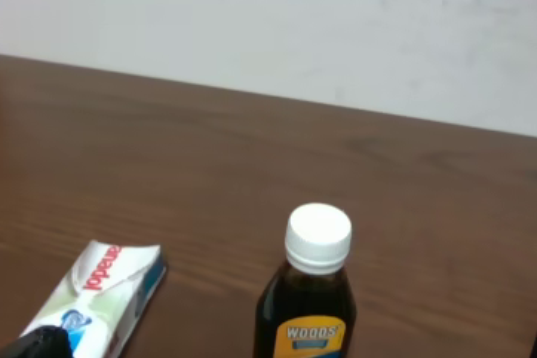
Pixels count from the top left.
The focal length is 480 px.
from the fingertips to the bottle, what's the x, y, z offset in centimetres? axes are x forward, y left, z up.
(13.6, -0.7, -3.0)
